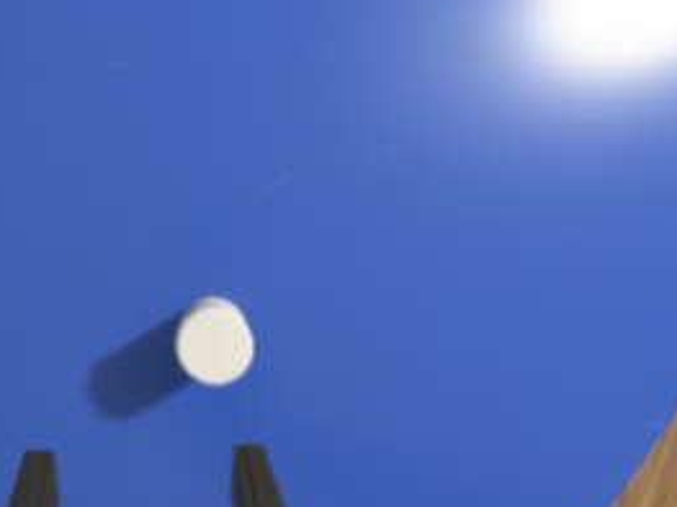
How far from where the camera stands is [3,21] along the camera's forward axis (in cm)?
21.9

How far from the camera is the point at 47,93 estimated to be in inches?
8.82

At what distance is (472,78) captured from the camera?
26.3 centimetres

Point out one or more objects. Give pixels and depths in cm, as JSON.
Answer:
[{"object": "cylinder", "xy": [214, 343], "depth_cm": 20.2}]

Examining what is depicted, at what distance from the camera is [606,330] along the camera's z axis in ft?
0.907

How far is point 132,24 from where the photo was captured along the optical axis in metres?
0.231

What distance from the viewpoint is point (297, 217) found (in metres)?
0.249

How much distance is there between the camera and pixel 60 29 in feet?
0.736

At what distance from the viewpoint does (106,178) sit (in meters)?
0.231
